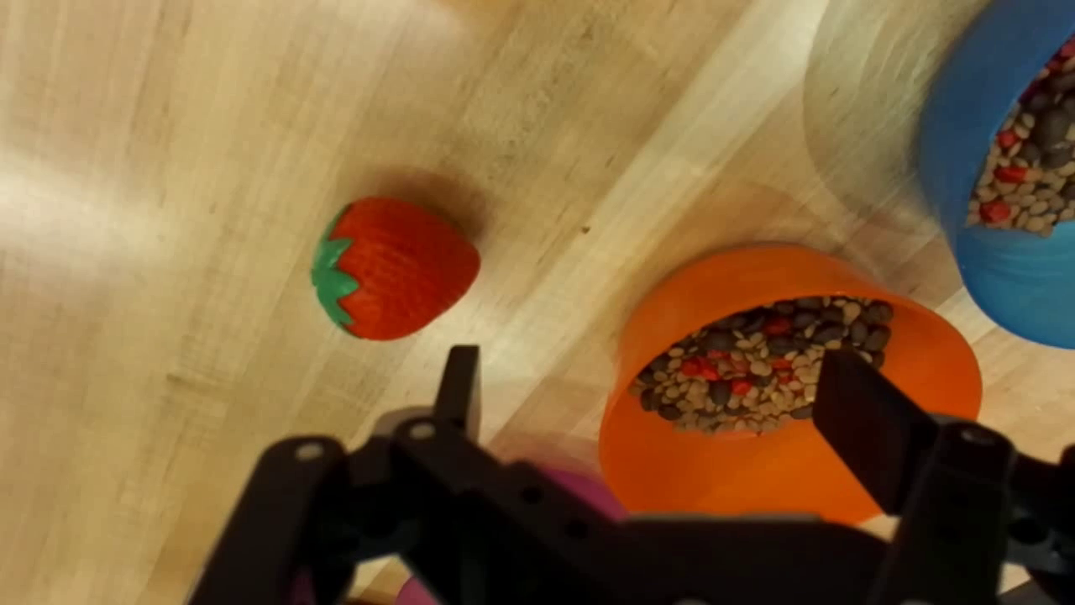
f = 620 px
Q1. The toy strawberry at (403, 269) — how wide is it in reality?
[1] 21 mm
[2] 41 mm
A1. 2

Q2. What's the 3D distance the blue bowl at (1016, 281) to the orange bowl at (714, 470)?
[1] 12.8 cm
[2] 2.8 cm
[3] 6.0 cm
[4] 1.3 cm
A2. 1

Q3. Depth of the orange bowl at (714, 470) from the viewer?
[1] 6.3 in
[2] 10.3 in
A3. 2

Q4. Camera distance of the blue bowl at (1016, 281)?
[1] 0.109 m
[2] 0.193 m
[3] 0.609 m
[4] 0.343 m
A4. 2

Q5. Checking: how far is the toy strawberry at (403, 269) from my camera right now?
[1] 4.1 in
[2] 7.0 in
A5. 2

